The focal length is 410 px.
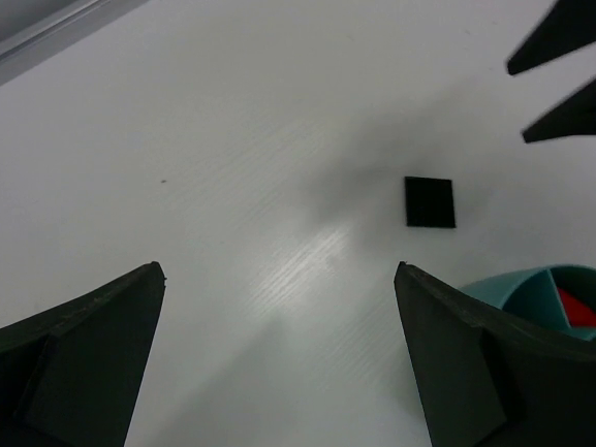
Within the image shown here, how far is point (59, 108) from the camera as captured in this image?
1.119 ft

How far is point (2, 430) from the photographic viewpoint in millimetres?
69

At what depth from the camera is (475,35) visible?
0.436m

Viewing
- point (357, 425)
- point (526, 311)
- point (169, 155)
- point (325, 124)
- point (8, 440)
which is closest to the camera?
point (8, 440)

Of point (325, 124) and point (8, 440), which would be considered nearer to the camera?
point (8, 440)

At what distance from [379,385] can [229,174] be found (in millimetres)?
218

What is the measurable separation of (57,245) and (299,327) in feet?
0.667

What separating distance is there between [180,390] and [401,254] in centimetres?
21.6

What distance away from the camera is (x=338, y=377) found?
0.329m

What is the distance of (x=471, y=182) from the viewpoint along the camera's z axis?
15.46 inches

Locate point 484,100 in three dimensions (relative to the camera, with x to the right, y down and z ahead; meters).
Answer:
(0.194, -0.128, 0.418)

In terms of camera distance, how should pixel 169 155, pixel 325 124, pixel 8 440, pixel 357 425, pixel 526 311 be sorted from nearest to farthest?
pixel 8 440, pixel 526 311, pixel 357 425, pixel 169 155, pixel 325 124

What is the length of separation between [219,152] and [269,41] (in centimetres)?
12.6

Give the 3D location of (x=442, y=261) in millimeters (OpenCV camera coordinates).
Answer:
(132, 35, 369)

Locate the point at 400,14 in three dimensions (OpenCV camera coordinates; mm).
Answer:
(108, -221, 426)

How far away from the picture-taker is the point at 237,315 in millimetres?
327

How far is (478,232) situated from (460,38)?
0.213m

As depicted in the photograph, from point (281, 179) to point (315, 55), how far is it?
5.31 inches

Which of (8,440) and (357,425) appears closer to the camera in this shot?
(8,440)

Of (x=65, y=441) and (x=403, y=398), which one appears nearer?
(x=65, y=441)

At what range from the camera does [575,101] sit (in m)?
0.221

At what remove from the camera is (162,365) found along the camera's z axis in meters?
0.309

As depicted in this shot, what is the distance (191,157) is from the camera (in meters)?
0.351
